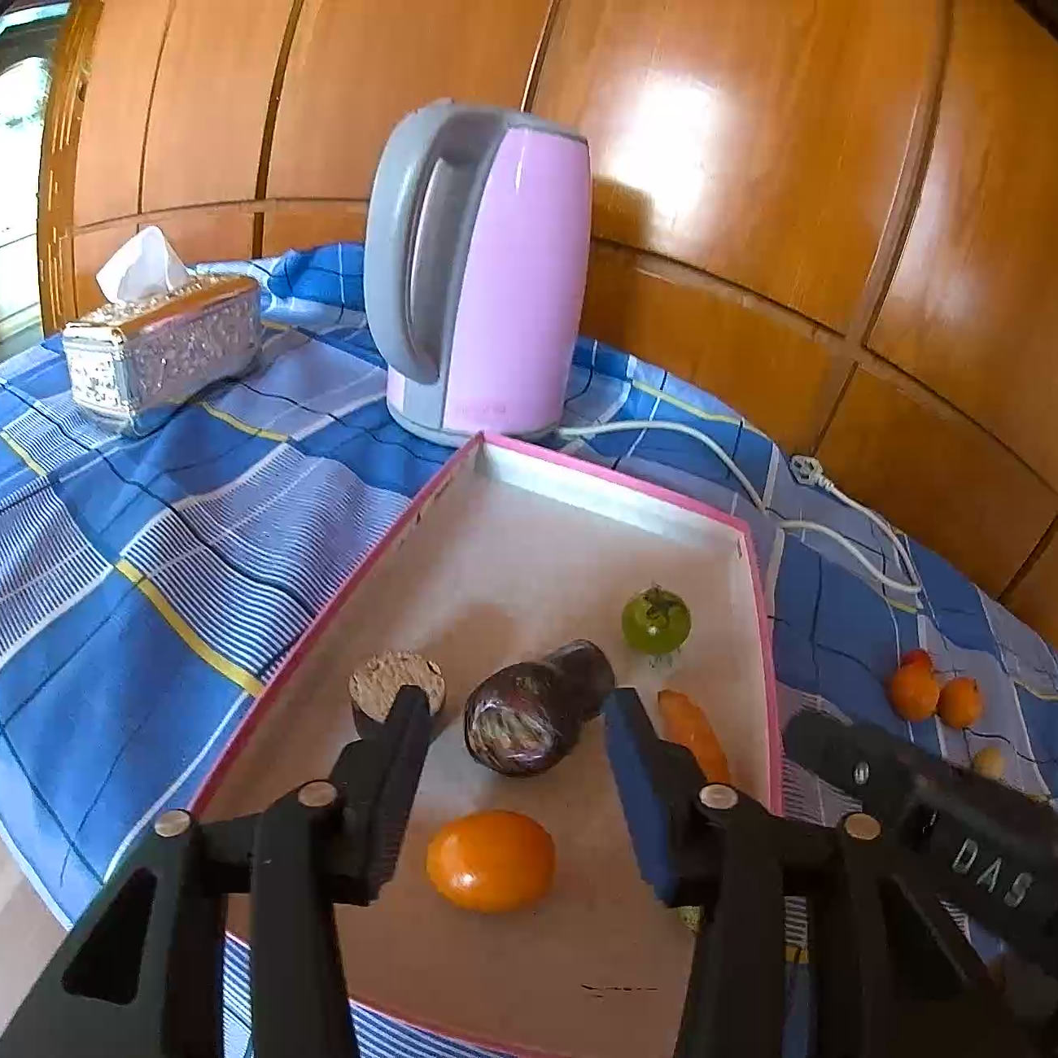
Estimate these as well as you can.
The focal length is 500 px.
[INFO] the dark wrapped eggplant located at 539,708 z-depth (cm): 17.6
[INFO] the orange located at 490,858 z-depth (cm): 12.8
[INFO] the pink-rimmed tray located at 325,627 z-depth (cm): 18.3
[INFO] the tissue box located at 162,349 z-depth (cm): 29.1
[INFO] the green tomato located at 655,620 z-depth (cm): 21.7
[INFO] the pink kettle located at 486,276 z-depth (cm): 27.2
